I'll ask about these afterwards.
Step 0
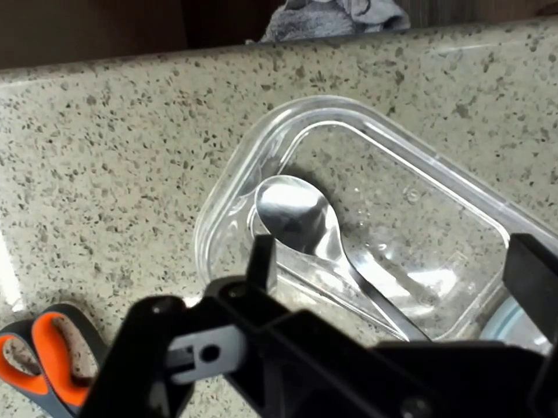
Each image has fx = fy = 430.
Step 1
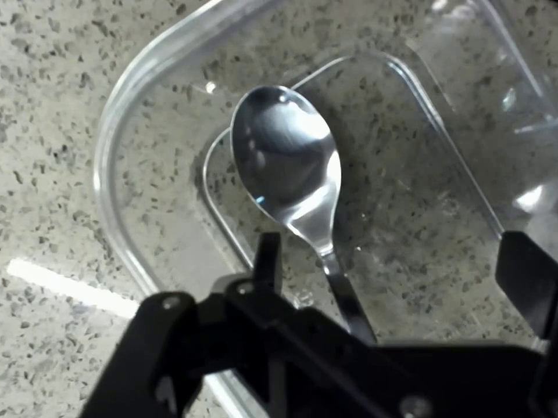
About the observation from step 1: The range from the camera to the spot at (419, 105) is 17.0 centimeters.
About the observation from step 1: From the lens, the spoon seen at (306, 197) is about 17.0 centimeters away.
